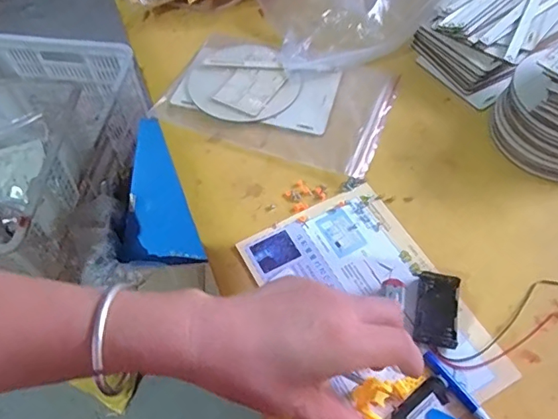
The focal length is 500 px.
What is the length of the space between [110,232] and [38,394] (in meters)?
0.456

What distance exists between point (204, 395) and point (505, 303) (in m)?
0.852

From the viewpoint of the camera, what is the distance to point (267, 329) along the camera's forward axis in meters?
0.297

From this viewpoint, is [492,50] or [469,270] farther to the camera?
[492,50]

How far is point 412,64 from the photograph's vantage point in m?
0.566

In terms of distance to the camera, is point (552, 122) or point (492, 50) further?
point (492, 50)

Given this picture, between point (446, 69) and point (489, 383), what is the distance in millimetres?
328

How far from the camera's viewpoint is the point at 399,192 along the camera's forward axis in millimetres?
472

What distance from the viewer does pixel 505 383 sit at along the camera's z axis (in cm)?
37.5

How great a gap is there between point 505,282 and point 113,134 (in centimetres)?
103.7

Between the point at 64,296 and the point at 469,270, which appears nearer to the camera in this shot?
the point at 64,296

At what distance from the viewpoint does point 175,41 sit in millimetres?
603

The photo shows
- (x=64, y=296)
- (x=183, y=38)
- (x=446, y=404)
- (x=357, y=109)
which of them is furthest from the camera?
(x=183, y=38)

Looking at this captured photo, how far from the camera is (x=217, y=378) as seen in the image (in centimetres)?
29.1

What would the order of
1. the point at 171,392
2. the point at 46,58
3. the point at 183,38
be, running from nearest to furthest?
the point at 183,38 → the point at 171,392 → the point at 46,58

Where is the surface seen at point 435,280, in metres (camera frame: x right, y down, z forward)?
(0.128, 0.058, 0.411)

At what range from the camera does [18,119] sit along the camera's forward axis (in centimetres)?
97.3

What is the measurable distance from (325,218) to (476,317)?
0.495ft

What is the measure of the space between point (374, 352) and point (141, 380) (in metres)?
0.963

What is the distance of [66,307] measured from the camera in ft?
1.061

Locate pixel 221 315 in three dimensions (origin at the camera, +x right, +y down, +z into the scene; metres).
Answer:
(-0.035, 0.064, 0.302)

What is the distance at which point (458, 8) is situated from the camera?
0.547 metres

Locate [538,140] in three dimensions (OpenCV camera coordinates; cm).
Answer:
(24.1, -6.4, 46.7)
